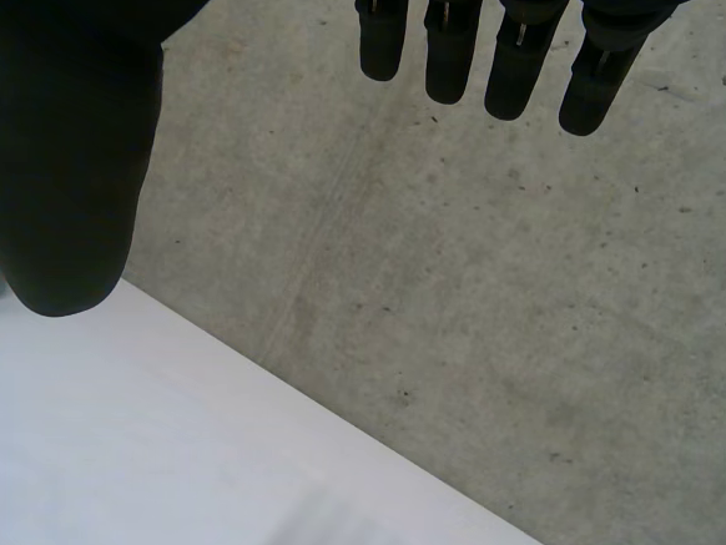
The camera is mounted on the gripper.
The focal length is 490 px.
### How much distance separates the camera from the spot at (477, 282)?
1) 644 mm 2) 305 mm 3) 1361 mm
1

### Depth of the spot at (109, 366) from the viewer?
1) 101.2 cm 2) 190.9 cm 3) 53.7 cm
3

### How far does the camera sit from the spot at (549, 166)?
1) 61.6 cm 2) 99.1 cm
1

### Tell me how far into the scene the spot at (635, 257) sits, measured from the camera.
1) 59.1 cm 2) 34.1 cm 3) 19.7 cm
1

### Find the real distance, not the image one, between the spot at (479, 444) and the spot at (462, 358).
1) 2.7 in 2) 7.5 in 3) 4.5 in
3

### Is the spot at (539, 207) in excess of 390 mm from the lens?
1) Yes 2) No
1

